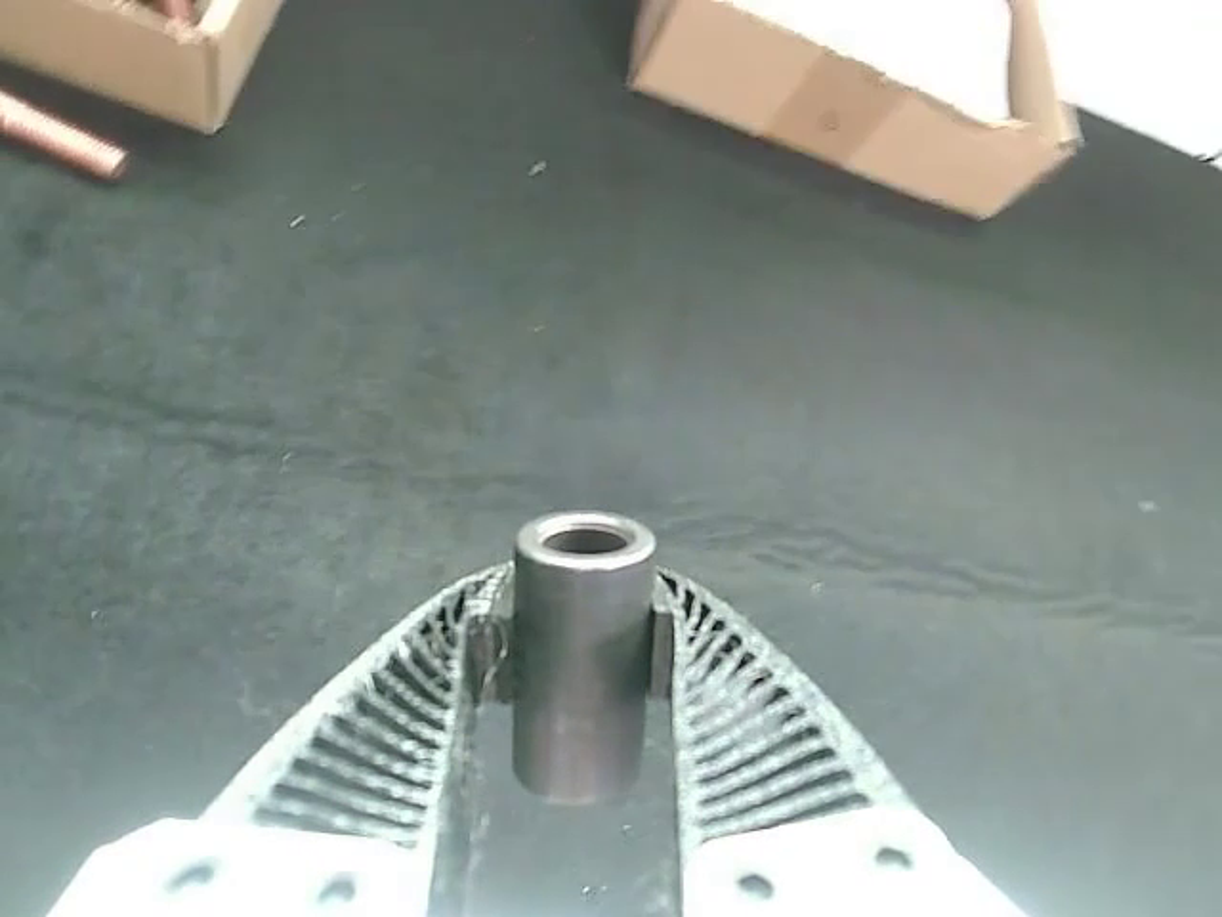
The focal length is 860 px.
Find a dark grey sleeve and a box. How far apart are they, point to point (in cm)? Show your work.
Dark grey sleeve: pixel (583, 660), depth ≈ 11.7 cm
Box: pixel (841, 86), depth ≈ 34.6 cm
Offset in the image plane ≈ 19.8 cm
Depth offset = 34.6 - 11.7 = 22.9 cm
Total distance = √(offset in the image plane² + depth offset²) = √(19.8² + 22.9²) = 30.3 cm
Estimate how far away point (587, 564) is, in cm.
11.2
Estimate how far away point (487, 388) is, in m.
0.282
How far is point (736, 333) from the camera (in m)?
0.331
